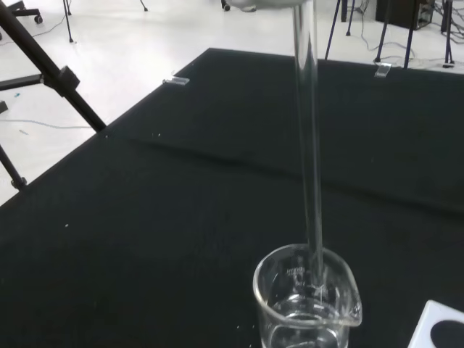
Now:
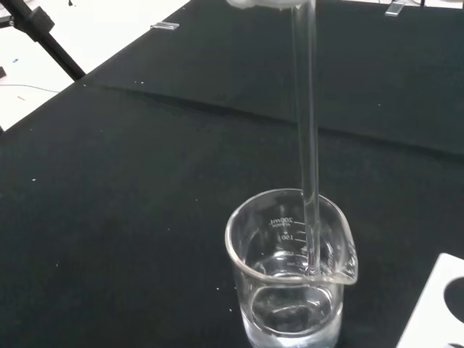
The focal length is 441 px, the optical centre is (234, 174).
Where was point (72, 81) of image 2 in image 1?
[94, 131]
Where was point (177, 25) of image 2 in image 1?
[188, 80]
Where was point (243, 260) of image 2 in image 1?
[265, 302]
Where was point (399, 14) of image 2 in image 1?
[387, 75]
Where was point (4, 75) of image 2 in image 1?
[6, 109]
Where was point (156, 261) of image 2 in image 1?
[181, 302]
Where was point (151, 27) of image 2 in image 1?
[164, 81]
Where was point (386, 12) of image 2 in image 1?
[376, 73]
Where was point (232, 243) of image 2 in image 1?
[258, 288]
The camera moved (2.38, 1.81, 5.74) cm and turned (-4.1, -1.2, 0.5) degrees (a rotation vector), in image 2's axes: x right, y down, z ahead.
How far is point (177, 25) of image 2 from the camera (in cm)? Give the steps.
In image 1: (188, 80)
Lens distortion: small
Without the rotation = (188, 80) rotated by (4.1, 1.2, -0.5) degrees = (196, 47)
Parallax in y = 47 − 25 = 22 px
Pixels from centre = 47 − 174 = -127 px
Depth = (focal length × move down − pixels from centre × move ahead) / parallax = (441 × 1.81 − (-127) × 5.74) / 22 = (798.21 − (-728.98)) / 22 = 1527.19 / 22 = 69.4 cm
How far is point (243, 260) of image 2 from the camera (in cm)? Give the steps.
In image 1: (265, 302)
Lens distortion: small
Without the rotation = (265, 302) rotated by (4.1, 1.2, -0.5) degrees = (275, 268)
Parallax in x = 275 − 243 = 32 px
Pixels from centre = 275 − 234 = 41 px
Depth = (focal length × move right − pixels from centre × move ahead) / parallax = (441 × 2.38 − 41 × 5.74) / 32 = (1049.58 − 235.34) / 32 = 814.24 / 32 = 25.4 cm
